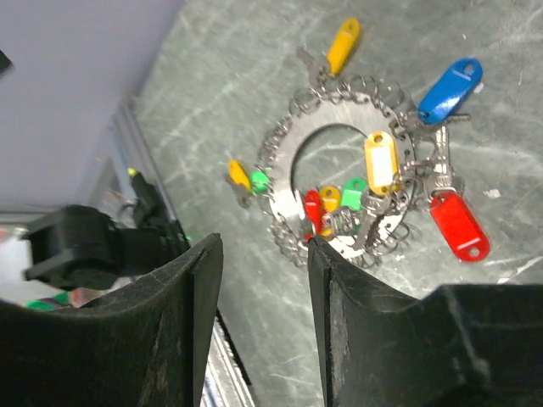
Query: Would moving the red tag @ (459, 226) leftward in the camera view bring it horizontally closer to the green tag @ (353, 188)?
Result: yes
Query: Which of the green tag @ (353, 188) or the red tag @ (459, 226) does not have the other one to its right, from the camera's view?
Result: the red tag
